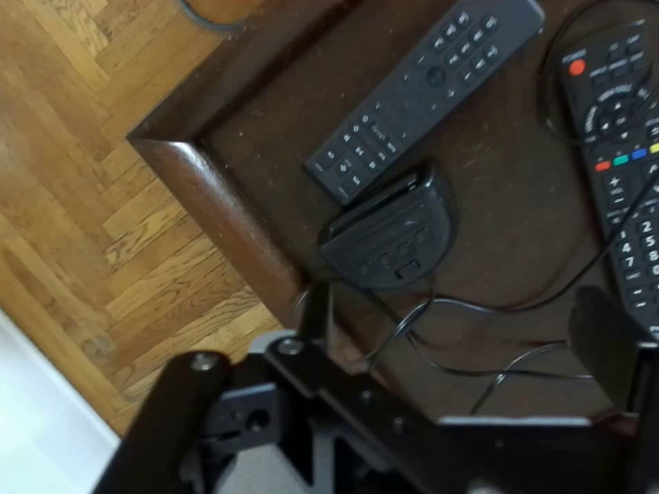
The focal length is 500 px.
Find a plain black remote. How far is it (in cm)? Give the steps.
Location: (424, 97)
Edges: (399, 62), (447, 114)
Size in pixels = √((447 − 399)² + (114 − 62)²) = 71 px
True size ≈ 4.5 cm
Distance from the camera = focal length × true size ÷ size in pixels = 500 × 4.5 ÷ 71 = 31.7 cm
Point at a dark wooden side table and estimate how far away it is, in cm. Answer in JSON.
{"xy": [235, 226], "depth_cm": 37.8}
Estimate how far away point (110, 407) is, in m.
1.442
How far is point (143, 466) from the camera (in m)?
0.082
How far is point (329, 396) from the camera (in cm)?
9.2
